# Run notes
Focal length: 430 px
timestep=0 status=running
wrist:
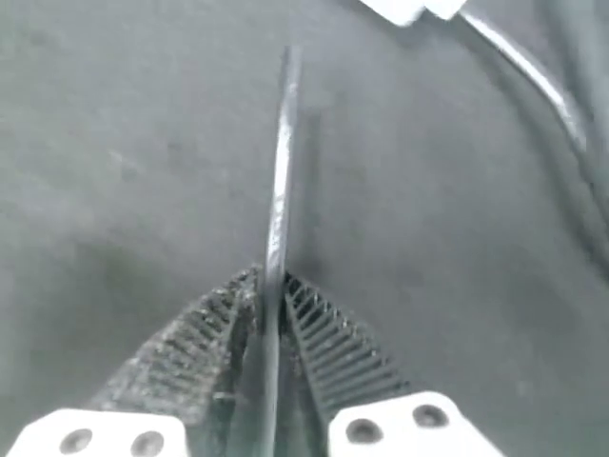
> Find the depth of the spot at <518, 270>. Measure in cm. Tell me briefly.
The spot at <518, 270> is at a depth of 13.1 centimetres.
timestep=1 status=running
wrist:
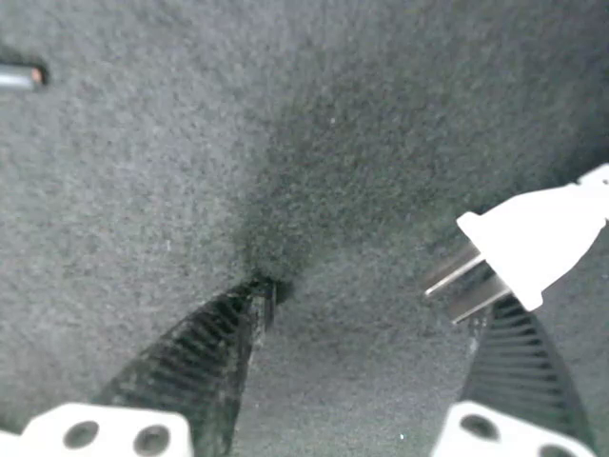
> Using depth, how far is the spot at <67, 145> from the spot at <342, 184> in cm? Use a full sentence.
The actual distance between the spot at <67, 145> and the spot at <342, 184> is close to 6.1 centimetres.
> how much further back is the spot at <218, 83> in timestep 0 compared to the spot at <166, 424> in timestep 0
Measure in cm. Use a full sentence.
Along the optical axis, the spot at <218, 83> in timestep 0 is offset behind the spot at <166, 424> in timestep 0 by 6.1 centimetres.
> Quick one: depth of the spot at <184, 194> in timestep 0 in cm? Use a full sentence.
From where the picture was taken, the spot at <184, 194> in timestep 0 is about 13.3 centimetres away.
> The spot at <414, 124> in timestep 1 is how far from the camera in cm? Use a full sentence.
The image puts the spot at <414, 124> in timestep 1 at a depth of 9.1 centimetres.
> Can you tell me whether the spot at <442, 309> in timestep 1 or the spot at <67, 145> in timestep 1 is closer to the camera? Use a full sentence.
From the camera's viewpoint, the closer of the spot at <442, 309> in timestep 1 and the spot at <67, 145> in timestep 1 is the spot at <67, 145> in timestep 1.
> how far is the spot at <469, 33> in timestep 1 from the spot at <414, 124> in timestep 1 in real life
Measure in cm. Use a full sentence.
The distance of the spot at <414, 124> in timestep 1 from the spot at <469, 33> in timestep 1 is about 1.9 centimetres.
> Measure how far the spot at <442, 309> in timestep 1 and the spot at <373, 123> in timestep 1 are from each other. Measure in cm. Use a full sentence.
The 3D distance between the spot at <442, 309> in timestep 1 and the spot at <373, 123> in timestep 1 comes to 5.9 centimetres.
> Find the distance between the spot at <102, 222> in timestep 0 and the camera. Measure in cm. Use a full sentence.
Relative to the camera, the spot at <102, 222> in timestep 0 sits at a depth of 13.5 centimetres.
